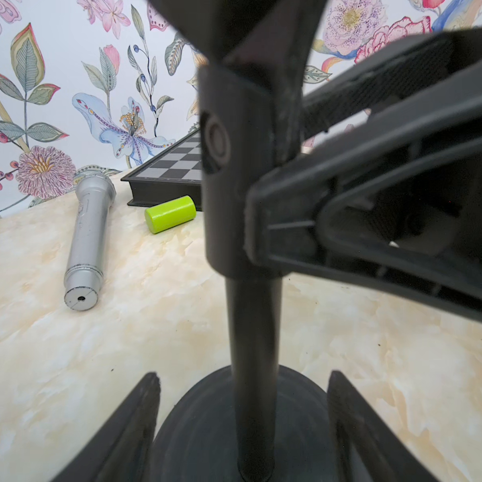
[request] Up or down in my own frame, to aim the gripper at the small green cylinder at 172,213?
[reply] down
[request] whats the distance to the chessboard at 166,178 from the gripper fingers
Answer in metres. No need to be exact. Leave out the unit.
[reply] 0.34
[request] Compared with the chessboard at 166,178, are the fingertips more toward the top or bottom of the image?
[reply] bottom
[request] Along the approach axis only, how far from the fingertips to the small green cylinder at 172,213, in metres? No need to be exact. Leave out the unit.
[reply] 0.25
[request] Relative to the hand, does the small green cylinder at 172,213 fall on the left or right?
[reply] left
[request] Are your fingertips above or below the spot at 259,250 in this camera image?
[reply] below
